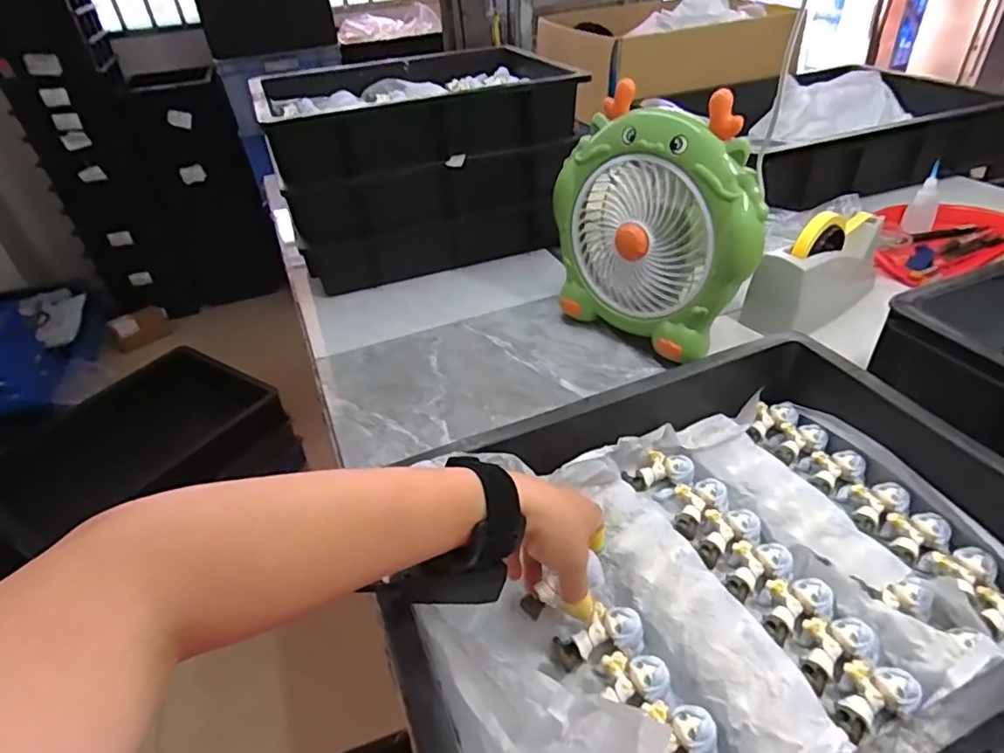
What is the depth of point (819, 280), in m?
0.700
